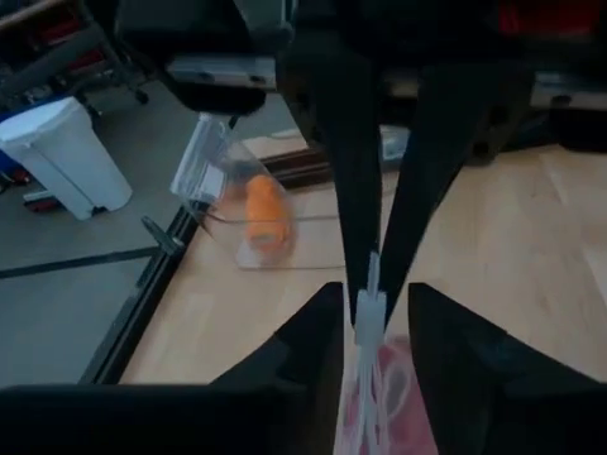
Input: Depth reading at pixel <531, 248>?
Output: 0.380 meters
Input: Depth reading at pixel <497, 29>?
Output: 0.113 meters
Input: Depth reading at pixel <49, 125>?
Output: 2.142 meters
